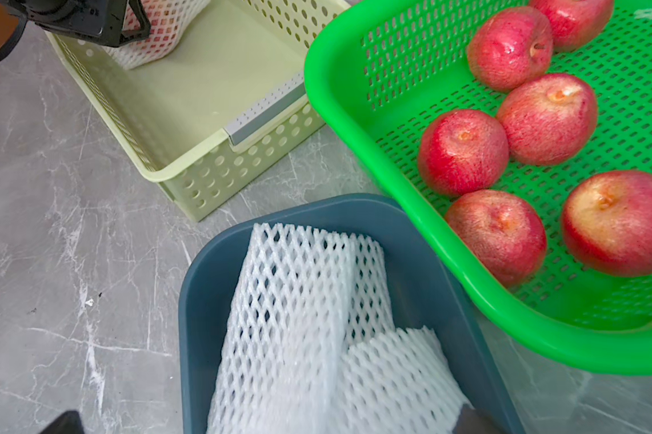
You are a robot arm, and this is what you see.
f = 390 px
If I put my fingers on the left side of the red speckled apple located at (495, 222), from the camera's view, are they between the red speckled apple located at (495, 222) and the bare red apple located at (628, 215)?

no

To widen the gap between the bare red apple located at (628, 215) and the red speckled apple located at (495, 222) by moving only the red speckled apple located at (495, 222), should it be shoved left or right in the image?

left

